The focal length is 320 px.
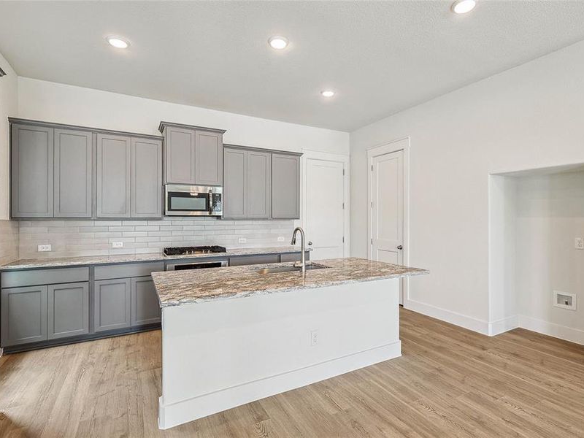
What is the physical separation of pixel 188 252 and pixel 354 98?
296 centimetres

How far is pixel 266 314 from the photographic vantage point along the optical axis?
2.41 m

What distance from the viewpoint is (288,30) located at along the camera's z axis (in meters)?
2.72

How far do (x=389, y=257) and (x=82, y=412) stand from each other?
409 centimetres

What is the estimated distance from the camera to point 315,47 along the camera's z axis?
2961mm

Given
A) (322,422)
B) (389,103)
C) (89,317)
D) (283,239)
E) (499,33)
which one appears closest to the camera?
(322,422)

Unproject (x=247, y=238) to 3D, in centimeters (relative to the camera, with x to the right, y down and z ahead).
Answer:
(-69, 30, 500)

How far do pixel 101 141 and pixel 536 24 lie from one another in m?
4.45

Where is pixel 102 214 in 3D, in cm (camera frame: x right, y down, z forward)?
(-220, -6, 378)

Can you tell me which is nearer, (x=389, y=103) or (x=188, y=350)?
(x=188, y=350)

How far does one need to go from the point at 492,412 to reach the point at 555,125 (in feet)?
8.71

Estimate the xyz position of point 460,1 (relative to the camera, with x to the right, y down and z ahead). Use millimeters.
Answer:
(1230, -1591, 2283)

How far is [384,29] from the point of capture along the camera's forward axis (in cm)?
267

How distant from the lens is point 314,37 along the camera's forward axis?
281cm

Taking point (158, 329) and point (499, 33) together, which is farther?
point (158, 329)

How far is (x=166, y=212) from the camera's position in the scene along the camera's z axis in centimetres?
404

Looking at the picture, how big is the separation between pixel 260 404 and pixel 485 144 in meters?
3.53

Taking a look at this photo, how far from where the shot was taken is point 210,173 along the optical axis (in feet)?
14.0

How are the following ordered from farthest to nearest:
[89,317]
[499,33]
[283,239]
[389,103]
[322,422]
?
[283,239]
[389,103]
[89,317]
[499,33]
[322,422]

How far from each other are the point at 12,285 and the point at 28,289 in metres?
0.12

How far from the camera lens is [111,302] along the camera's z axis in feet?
11.7

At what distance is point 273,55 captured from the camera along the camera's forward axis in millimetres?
3121

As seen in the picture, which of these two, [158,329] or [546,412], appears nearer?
[546,412]
